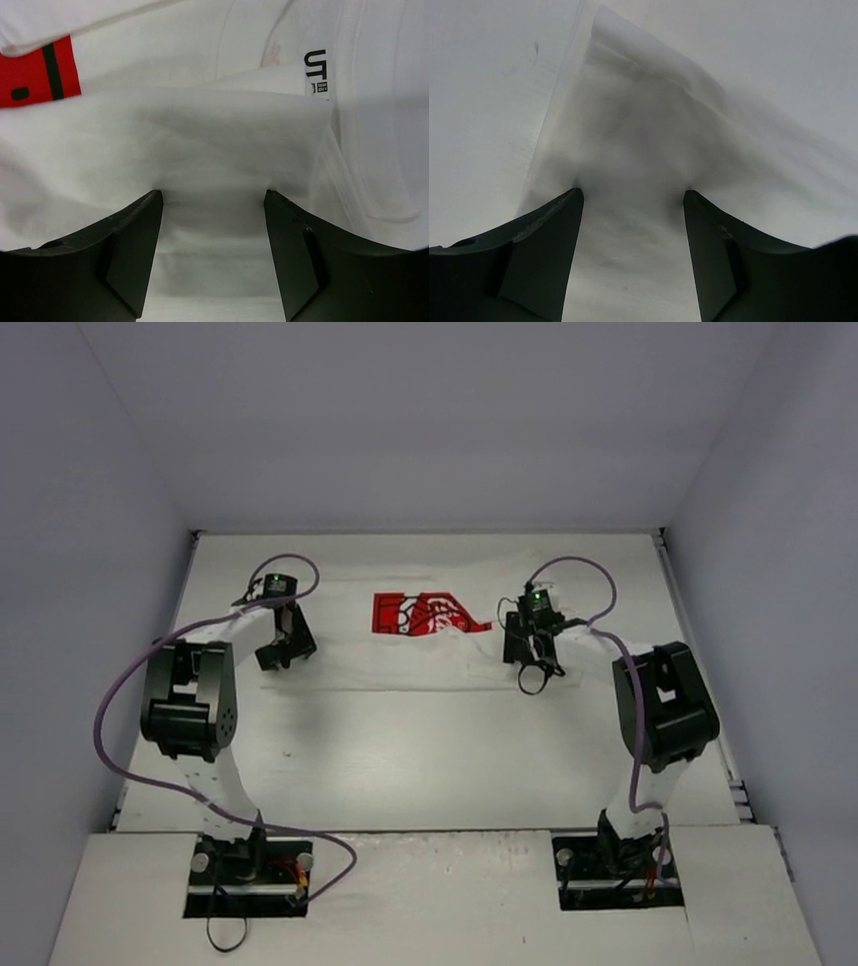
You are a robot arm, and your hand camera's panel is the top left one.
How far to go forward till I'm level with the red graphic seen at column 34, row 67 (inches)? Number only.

1.7

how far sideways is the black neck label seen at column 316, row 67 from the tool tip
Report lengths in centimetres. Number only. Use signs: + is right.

+5.3

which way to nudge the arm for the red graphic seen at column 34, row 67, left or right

left

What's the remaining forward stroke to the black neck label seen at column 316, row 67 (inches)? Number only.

1.6

